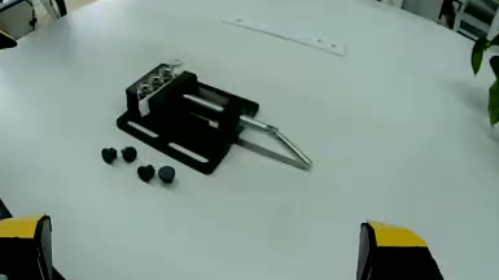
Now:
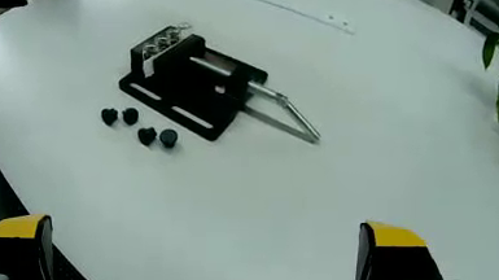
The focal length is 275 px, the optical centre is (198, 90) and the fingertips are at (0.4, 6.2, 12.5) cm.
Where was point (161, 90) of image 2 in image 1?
[157, 127]
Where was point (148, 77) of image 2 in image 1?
[144, 115]
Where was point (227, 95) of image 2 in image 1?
[220, 129]
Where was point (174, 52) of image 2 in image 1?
[167, 90]
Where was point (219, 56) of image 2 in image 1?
[211, 90]
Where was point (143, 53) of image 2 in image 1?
[138, 93]
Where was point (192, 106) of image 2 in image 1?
[187, 142]
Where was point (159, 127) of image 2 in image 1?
[157, 164]
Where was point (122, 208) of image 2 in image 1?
[125, 240]
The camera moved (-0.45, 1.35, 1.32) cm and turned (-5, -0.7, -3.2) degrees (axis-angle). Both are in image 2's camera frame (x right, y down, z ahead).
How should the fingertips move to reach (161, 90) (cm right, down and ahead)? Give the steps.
Same point in image 1: (157, 127)
Lens distortion: small
With the camera's turn undone = (157, 127) rotated by (5, 0.7, 3.2) degrees = (159, 101)
Parallax in y = 101 - 90 = 11 px
Pixels from centre = 101 - 90 = 11 px
Depth = (focal length * move down - pixels from centre * move ahead) / parallax = (275 * 1.35 - 11 * 1.32) / 11 = (371.25 - 14.52) / 11 = 356.73 / 11 = 32.4 cm
Right of the camera = (x - centre x) * depth / focal length = (161 - 198) * 32.4 / 275 = -4.4 cm
Down from the camera = (y - centre y) * depth / focal length = (90 - 90) * 32.4 / 275 = 0.0 cm
Offset = (right, down, depth) - fingertips = (-4.4, 0.0, 32.4) - (0.4, 6.2, 12.5) = (-4.8, -6.2, 19.9) cm
Would the fingertips close on that exact spot? no
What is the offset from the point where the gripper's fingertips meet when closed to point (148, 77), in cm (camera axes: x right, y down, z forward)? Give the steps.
Same point in image 1: (144, 115)
Lens distortion: too large to triangulate
Estimated depth ~ 33.7 cm
Right of the camera = (x - centre x) * depth / focal length = (148 - 198) * 33.7 / 275 = -6.1 cm
Down from the camera = (y - centre y) * depth / focal length = (77 - 90) * 33.7 / 275 = -1.6 cm
Offset = (right, down, depth) - fingertips = (-6.1, -1.6, 33.7) - (0.4, 6.2, 12.5) = (-6.5, -7.8, 21.2) cm
Would the fingertips close on that exact spot? no
